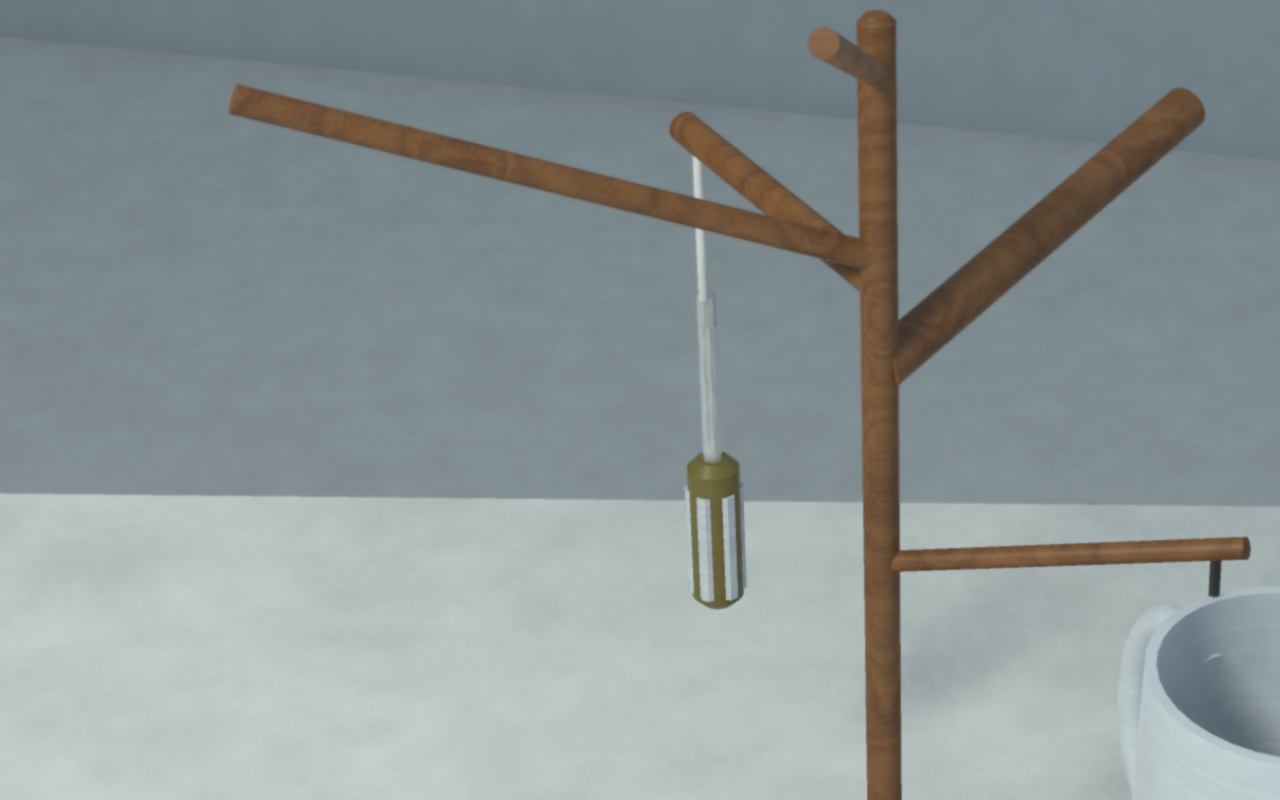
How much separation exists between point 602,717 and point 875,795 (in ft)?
0.695

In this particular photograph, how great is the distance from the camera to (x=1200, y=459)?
2.831 m

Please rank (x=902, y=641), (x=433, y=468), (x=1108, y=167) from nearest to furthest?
1. (x=1108, y=167)
2. (x=902, y=641)
3. (x=433, y=468)

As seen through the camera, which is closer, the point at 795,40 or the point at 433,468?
the point at 433,468

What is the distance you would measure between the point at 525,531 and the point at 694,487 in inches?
10.63

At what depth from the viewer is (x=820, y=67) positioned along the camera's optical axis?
362.2 cm

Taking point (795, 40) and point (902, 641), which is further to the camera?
point (795, 40)

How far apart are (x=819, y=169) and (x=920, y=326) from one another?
8.964 ft

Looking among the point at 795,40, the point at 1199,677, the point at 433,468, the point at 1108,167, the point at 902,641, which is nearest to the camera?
the point at 1199,677

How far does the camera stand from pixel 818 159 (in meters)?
3.530

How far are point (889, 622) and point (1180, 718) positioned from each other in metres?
0.113

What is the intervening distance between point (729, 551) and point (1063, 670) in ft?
0.654

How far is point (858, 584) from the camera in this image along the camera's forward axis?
1.111m

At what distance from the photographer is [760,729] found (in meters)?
1.028

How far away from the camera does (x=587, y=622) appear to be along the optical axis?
3.598ft

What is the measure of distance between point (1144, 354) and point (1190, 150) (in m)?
0.545

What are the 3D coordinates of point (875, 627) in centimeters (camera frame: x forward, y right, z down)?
(81.7, 6.6, 6.4)

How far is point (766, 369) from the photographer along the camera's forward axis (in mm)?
3044

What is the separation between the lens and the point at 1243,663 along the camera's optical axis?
780mm

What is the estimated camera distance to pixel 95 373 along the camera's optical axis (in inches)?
122.44

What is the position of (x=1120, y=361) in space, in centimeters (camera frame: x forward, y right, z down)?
(302.2, 49.8, -4.0)

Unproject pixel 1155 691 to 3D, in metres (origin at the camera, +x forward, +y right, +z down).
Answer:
(0.734, 0.130, 0.073)

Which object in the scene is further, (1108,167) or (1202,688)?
(1108,167)
